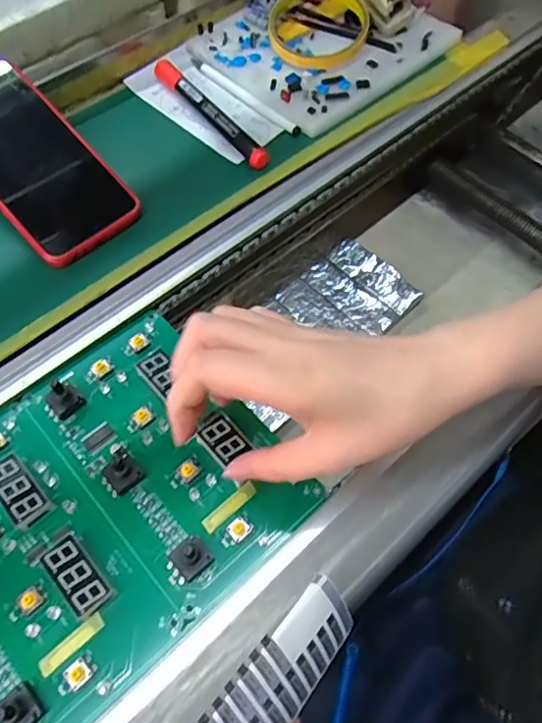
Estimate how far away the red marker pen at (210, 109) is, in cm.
43.7
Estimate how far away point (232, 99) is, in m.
0.453
